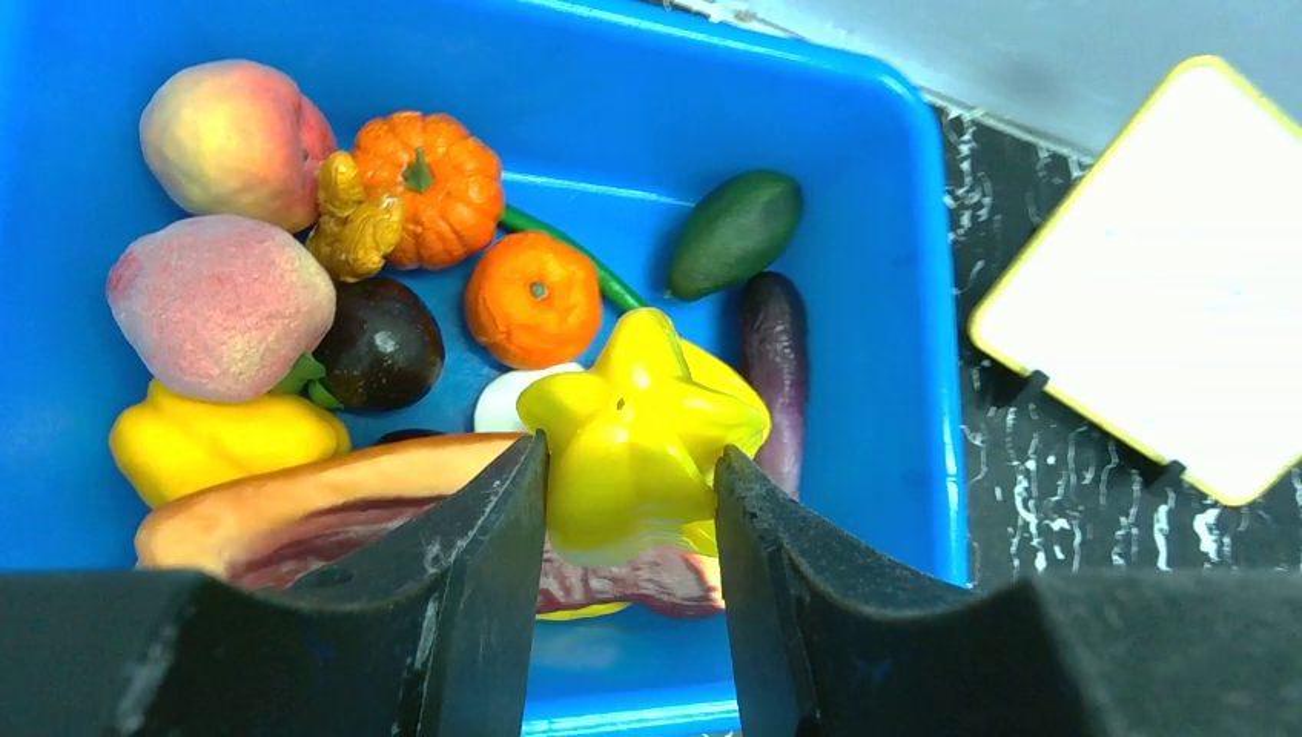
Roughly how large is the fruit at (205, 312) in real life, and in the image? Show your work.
Real size ≈ 7.0 cm
Edges: (148, 370), (286, 232)
Size in pixels = √((286 - 148)² + (370 - 232)²) = 195 px
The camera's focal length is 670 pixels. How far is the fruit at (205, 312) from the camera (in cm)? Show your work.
Depth = focal length · real size / size in pixels = 670 · 7.0 / 195 = 24.1 cm
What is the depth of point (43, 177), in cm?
22.5
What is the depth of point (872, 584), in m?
0.072
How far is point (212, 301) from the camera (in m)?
0.237
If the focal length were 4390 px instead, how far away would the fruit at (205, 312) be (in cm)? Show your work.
Depth = focal length · real size / size in pixels = 4390 · 7.0 / 195 = 157.6 cm
